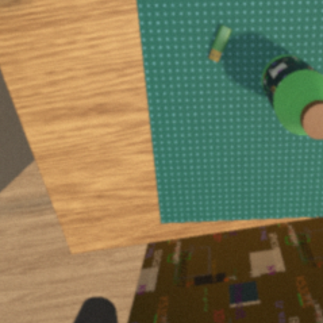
(1) How much further from the camera does the plug near (219, 42) appear to be than the bottle near (302, 96)?
[1] 123 mm
[2] 213 mm
Solution: 1
(2) distance camera the spot at (264, 316)
[1] 728 mm
[2] 1176 mm
Solution: 1
(3) Depth to the spot at (243, 273), please.
[1] 404 mm
[2] 1821 mm
[3] 858 mm
Solution: 3
